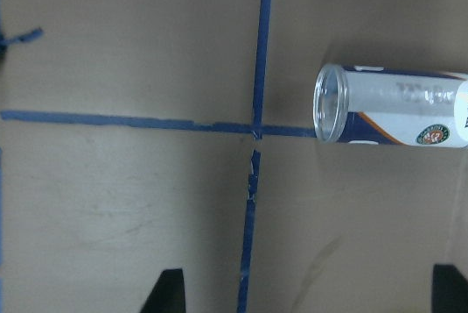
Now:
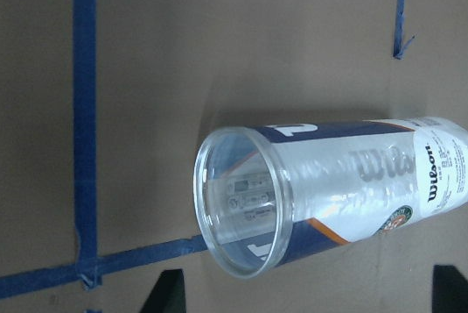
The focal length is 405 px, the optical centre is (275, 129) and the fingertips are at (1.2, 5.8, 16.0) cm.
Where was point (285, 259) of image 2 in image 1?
[346, 133]
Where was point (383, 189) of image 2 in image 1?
[419, 109]
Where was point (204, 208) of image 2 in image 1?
[318, 108]
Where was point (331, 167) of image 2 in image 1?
[380, 89]
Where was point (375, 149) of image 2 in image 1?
[420, 85]
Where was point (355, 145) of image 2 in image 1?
[403, 80]
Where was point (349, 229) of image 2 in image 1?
[390, 127]
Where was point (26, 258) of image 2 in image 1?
[231, 116]
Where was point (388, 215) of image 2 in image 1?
[424, 127]
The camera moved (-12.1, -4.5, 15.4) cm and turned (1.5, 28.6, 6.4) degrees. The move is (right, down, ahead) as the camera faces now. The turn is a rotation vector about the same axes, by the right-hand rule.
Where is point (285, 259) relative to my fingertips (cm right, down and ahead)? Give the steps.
Same point in image 1: (346, 133)
Lens distortion: small
Corrected for the turn = (346, 133) rotated by (-1.5, -28.6, -6.4) degrees = (139, 148)
Disparity in x = 139 - 285 = -146 px
Pixels from centre = 139 - 275 = -136 px
Depth = (focal length * move right - pixels from centre * move ahead) / disparity = (405 * (-12.1) - (-136) * 15.4) / (-146) = (-4900.5 - (-2094.4)) / (-146) = -2806.1 / (-146) = 19.2 cm
Right of the camera = (x - centre x) * depth / focal length = (285 - 275) * 19.2 / 405 = 0.5 cm
Down from the camera = (y - centre y) * depth / focal length = (259 - 129) * 19.2 / 405 = 6.2 cm
Offset = (right, down, depth) - fingertips = (0.5, 6.2, 19.2) - (1.2, 5.8, 16.0) = (-0.7, 0.4, 3.2) cm
Is that point where the fingertips would close? no
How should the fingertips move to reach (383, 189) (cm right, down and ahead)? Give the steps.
Same point in image 1: (419, 109)
Lens distortion: small
Corrected for the turn = (419, 109) rotated by (-1.5, -28.6, -6.4) degrees = (209, 116)
Disparity in x = 209 - 383 = -174 px
Pixels from centre = 209 - 275 = -66 px
Depth = (focal length * move right - pixels from centre * move ahead) / disparity = (405 * (-12.1) - (-66) * 15.4) / (-174) = (-4900.5 - (-1016.4)) / (-174) = -3884.1 / (-174) = 22.3 cm
Right of the camera = (x - centre x) * depth / focal length = (383 - 275) * 22.3 / 405 = 5.9 cm
Down from the camera = (y - centre y) * depth / focal length = (189 - 129) * 22.3 / 405 = 3.3 cm
Offset = (right, down, depth) - fingertips = (5.9, 3.3, 22.3) - (1.2, 5.8, 16.0) = (4.7, -2.5, 6.3) cm
Is that point where the fingertips would close? no
